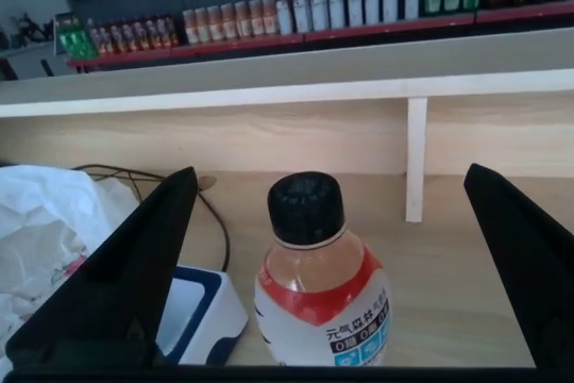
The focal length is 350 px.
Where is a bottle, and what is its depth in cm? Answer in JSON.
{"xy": [322, 286], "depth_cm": 13.2}
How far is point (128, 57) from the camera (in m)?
1.664
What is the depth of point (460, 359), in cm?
27.6
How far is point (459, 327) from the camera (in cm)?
29.6
